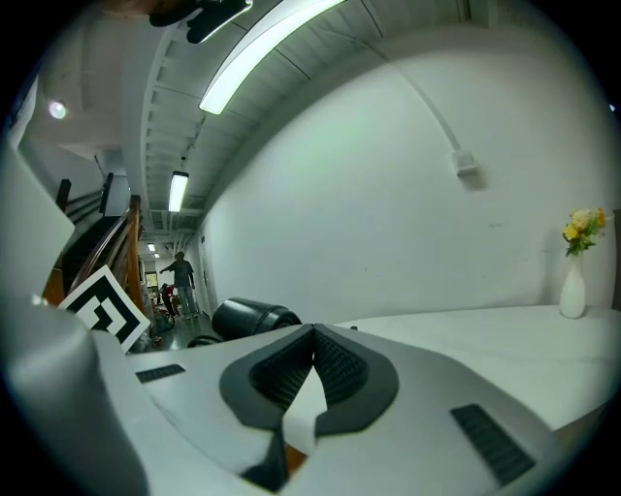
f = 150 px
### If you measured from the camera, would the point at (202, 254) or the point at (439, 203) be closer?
The point at (439, 203)

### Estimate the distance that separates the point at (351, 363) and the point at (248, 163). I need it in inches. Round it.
71 in

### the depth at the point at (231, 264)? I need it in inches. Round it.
67 in

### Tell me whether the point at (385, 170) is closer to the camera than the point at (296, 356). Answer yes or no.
No

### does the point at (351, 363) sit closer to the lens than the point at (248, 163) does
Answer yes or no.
Yes

